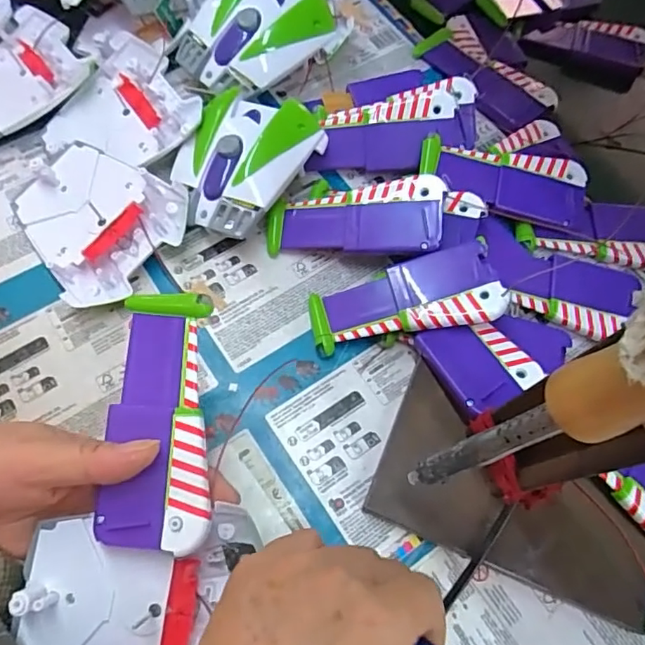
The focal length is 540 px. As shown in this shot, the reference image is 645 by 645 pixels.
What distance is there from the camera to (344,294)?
1.178 ft

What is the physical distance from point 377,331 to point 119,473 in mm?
174

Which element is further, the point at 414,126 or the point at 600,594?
the point at 414,126

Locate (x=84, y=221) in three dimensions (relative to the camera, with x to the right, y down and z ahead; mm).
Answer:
(-159, -68, 359)

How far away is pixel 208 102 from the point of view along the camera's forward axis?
0.40 meters

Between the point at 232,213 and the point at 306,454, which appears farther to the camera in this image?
the point at 232,213

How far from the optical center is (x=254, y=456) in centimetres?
32.3

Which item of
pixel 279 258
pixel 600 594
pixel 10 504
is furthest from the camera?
pixel 279 258

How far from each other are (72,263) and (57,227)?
0.03 meters

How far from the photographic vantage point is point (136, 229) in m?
0.36

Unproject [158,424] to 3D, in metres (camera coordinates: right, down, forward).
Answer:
(-0.078, 0.048, 0.253)

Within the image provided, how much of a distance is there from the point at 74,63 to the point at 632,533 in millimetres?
490

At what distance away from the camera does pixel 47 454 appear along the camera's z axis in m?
0.24

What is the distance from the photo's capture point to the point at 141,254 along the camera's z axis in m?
0.36

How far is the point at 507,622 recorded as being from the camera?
0.960 feet

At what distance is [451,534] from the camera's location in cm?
29.4

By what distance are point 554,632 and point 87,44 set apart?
50.9 cm

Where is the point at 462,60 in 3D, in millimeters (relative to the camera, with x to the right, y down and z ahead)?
(118, -221, 455)

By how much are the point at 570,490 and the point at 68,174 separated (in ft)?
1.24

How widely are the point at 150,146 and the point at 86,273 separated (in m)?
0.10

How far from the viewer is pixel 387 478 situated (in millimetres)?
307

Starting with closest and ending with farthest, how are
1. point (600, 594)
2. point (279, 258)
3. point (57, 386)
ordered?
1. point (600, 594)
2. point (57, 386)
3. point (279, 258)

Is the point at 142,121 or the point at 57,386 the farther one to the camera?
the point at 142,121
